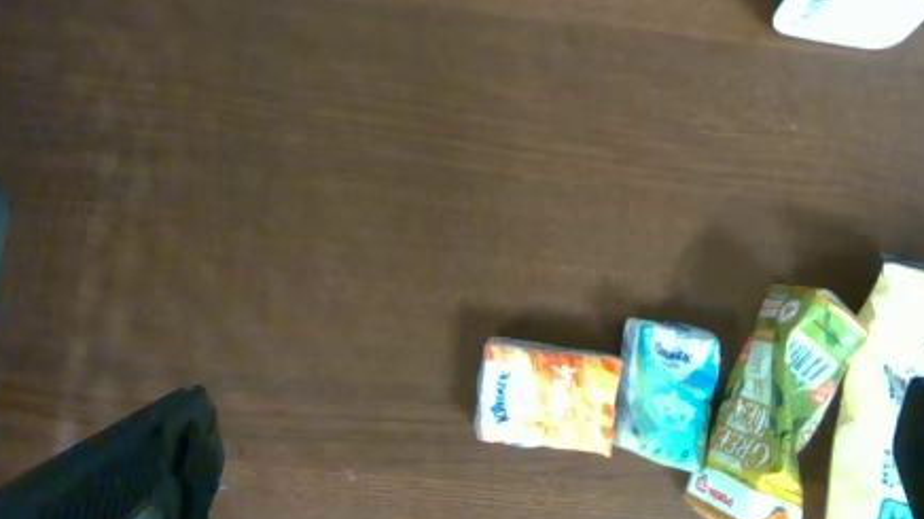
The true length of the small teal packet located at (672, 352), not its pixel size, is 2.9 in.
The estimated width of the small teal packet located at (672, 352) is 2.0 in.
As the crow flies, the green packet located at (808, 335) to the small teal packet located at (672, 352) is 2.8 in.
